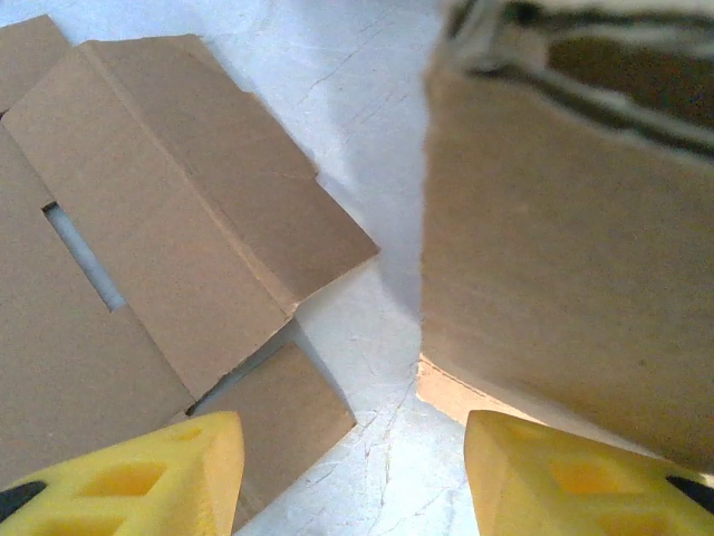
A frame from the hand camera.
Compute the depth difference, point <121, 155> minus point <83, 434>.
0.025 meters
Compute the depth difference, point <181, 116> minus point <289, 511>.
0.031 meters
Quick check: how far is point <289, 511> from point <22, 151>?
0.195 meters
